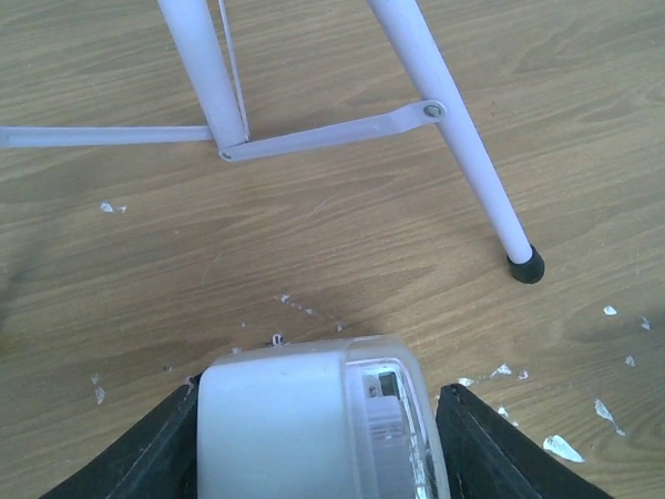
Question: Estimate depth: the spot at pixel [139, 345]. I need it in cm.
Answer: About 26.4 cm

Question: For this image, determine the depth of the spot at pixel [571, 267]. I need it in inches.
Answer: About 11.2 in

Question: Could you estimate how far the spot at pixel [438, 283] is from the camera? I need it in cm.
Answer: About 28.0 cm

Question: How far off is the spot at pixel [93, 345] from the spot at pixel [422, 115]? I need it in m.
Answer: About 0.234 m

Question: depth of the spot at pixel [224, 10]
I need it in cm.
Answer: About 36.2 cm

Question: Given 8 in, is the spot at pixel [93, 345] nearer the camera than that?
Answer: No

